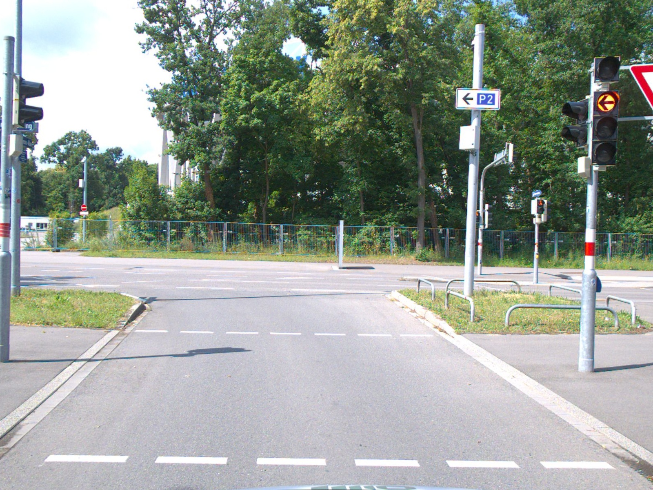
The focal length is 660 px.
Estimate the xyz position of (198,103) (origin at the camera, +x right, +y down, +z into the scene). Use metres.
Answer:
(-8.10, -8.52, 41.55)

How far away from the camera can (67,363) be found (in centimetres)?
756

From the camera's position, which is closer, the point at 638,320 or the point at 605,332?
the point at 605,332

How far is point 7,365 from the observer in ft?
23.8

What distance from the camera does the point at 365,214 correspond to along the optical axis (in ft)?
144

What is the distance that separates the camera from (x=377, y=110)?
42.5m

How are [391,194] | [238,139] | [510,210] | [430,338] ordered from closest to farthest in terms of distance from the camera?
[430,338], [391,194], [238,139], [510,210]

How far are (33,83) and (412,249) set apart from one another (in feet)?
122

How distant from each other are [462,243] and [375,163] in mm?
13123

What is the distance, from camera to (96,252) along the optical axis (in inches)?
1605

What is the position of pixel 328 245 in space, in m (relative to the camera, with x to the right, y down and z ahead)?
(0.11, 0.01, 43.00)

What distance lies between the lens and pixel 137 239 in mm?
42082

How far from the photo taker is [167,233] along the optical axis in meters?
42.5

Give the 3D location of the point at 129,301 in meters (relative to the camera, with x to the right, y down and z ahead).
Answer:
(-3.82, 1.04, 12.78)

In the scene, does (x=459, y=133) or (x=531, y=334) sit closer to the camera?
(x=531, y=334)

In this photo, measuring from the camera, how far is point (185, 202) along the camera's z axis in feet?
142

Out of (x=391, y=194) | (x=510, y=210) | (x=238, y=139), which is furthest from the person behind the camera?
(x=510, y=210)

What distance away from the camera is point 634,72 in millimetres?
7565

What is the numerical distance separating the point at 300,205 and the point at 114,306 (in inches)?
1332

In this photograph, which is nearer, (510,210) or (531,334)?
(531,334)

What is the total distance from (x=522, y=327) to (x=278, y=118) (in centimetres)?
3190

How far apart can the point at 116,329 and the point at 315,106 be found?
34.6m

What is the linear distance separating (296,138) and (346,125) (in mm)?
4801
